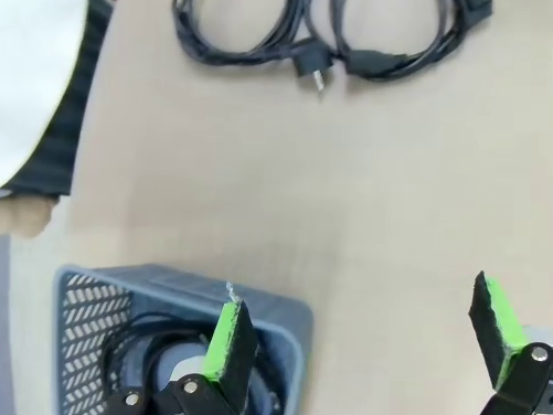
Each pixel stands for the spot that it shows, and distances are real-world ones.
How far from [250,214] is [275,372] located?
6.43 inches

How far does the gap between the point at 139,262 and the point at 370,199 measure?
0.26m

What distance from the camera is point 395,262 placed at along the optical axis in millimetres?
366

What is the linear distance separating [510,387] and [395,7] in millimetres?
391

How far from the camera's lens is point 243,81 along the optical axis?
404mm

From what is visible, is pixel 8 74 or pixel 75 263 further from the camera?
pixel 75 263

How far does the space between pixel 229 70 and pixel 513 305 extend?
38.0cm

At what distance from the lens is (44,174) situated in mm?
525

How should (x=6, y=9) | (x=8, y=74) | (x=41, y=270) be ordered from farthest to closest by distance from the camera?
(x=41, y=270), (x=8, y=74), (x=6, y=9)

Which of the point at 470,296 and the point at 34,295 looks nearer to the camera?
the point at 470,296

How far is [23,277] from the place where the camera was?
1634 mm

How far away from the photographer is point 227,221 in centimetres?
40.5

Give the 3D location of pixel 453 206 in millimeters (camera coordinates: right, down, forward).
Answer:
(167, -1, 354)

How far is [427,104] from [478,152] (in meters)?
0.07

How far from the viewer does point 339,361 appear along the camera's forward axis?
14.80 inches

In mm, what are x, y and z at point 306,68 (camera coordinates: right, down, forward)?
(27, -129, 358)

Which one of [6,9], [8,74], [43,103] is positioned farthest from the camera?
[43,103]

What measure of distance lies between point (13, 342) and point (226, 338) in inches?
84.63

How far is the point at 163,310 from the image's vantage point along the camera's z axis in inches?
16.25

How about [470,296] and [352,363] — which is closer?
[470,296]

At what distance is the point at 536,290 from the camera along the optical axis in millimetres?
332

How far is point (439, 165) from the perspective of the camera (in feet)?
1.17

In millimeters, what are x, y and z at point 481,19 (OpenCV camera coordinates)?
(202, -189, 332)
